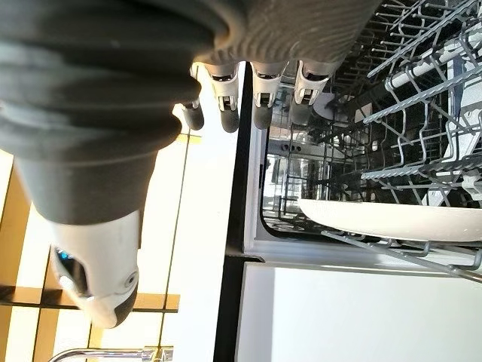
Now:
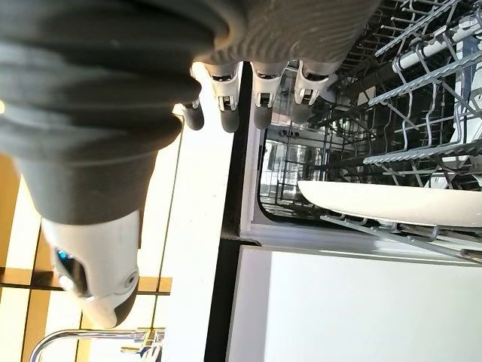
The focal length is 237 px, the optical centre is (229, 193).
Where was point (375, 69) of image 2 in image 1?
[369, 88]
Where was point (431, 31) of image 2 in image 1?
[418, 53]
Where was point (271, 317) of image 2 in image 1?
[276, 332]
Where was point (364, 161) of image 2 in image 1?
[361, 177]
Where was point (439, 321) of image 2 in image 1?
[445, 334]
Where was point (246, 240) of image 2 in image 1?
[250, 257]
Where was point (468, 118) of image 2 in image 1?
[459, 134]
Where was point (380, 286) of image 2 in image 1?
[383, 299]
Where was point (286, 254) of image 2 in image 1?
[289, 270]
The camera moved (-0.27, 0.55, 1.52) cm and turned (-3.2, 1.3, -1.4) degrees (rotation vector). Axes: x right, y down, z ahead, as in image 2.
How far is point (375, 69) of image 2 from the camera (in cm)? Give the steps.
In image 1: (369, 88)
Lens distortion: small
Corrected for the turn = (369, 88) rotated by (3.2, -1.3, 1.4) degrees = (368, 77)
Parallax in y = 77 - 69 = 8 px, too small to triangulate
Depth ~ 38.6 cm
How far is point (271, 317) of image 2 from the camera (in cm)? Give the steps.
In image 1: (276, 332)
Lens distortion: small
Corrected for the turn = (276, 332) rotated by (3.2, -1.3, 1.4) degrees = (266, 315)
Parallax in x = 266 - 271 = -5 px, too small to triangulate
Depth ~ 23.9 cm
